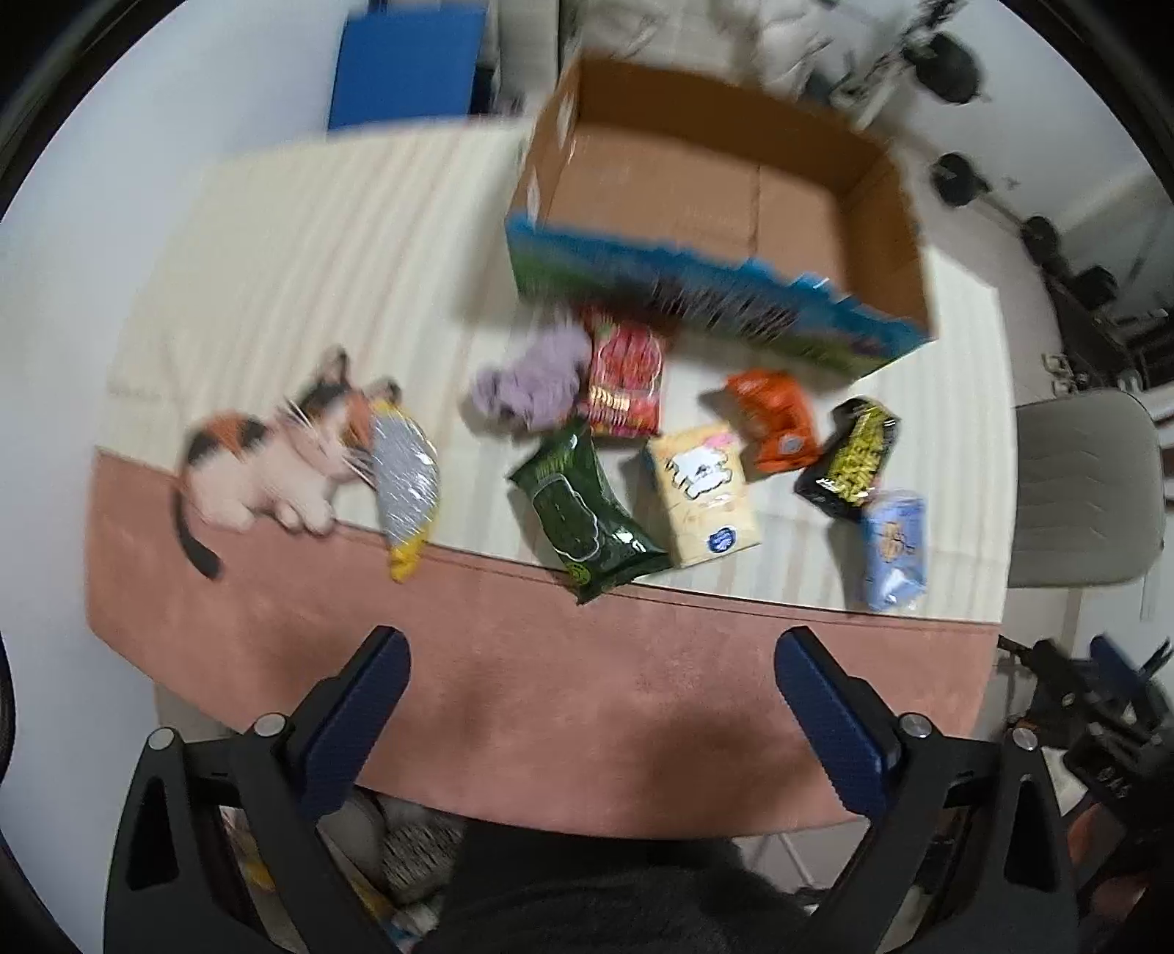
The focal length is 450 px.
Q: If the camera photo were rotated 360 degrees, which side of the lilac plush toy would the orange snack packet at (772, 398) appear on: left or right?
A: right
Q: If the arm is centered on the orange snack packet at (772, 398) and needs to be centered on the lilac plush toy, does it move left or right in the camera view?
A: left
